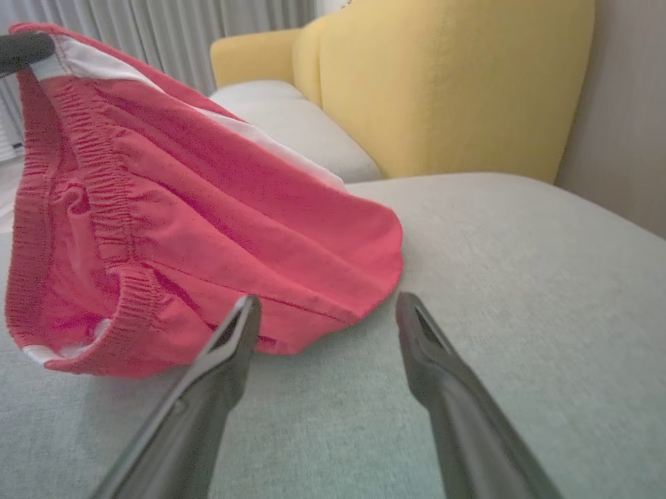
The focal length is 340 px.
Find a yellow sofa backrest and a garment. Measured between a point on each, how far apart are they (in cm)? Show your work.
Yellow sofa backrest: pixel (444, 78), depth ≈ 55.2 cm
Garment: pixel (179, 217), depth ≈ 17.8 cm
Offset across the image ≈ 40.1 cm
Depth offset = 55.2 - 17.8 = 37.4 cm
Total distance = √(offset across the image² + depth offset²) = √(40.1² + 37.4²) = 54.8 cm
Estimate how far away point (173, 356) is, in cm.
18.0
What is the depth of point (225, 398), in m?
0.081
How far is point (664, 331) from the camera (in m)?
0.215
